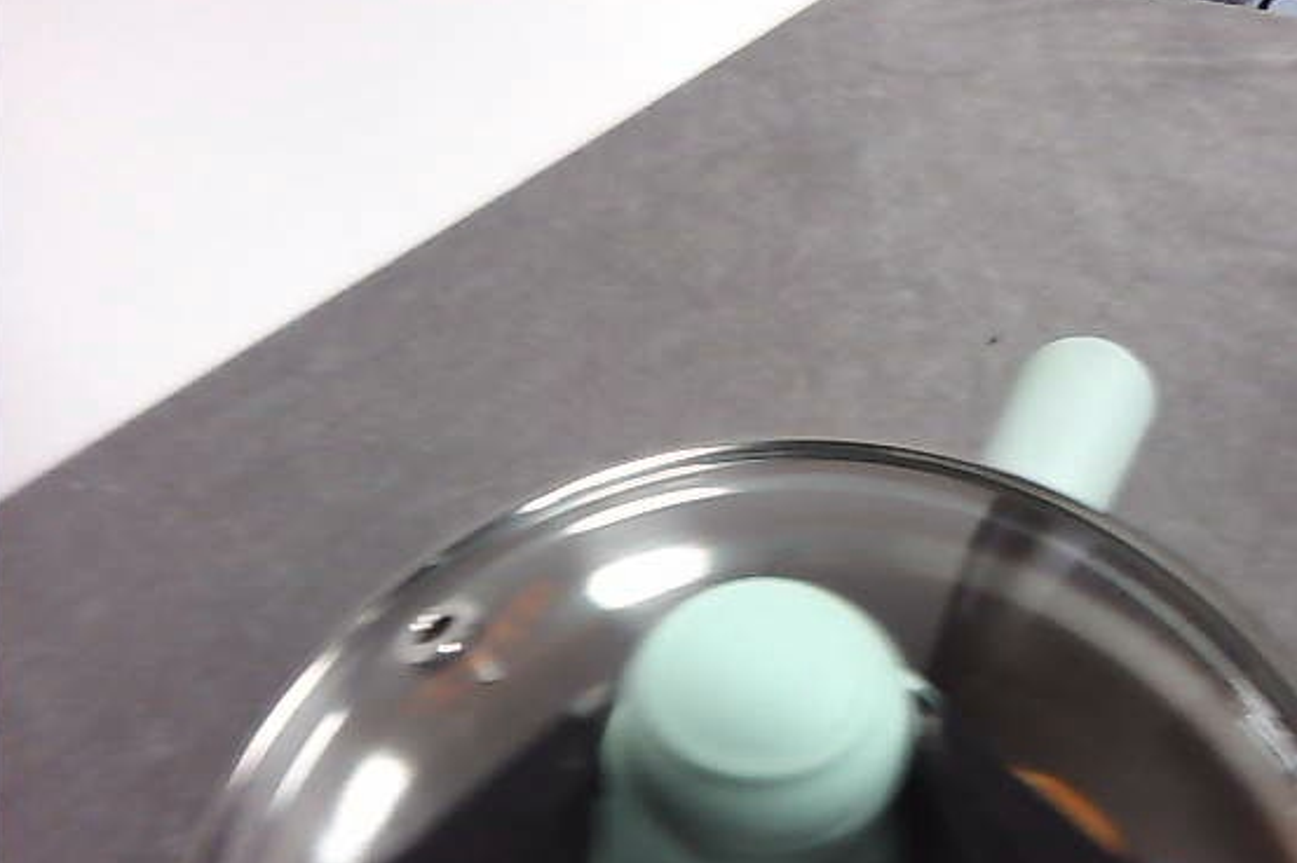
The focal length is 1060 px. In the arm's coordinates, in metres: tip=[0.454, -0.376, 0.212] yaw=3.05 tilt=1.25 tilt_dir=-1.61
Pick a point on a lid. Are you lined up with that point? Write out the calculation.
Lid: pixel (1098, 667)
Going straight down, the gripper lands at: (762, 730)
Gap right in the image ≈ 0.050 m
Gap up in the image ≈ 0.043 m
Image right, in the arm's axes = (cos(yaw), sin(yaw)) = (cos(3.05), sin(3.05)) = (-0.996, 0.091)
Image up, in the arm's axes = (-sin(yaw), cos(yaw)) = (-0.091, -0.996)
Move = gap right * image right + gap up * image up = 0.050 * (-0.996, 0.091) + 0.043 * (-0.091, -0.996) = (-0.054, -0.038) m
Target = tip + move = (0.454, -0.376) + (-0.054, -0.038) = (0.400, -0.414) m
Distance to move = sqrt((-0.054)^2 + (-0.038)^2) = 0.066 m
Lined up (within 0.02 m)? 0.066 >= 0.02, so no
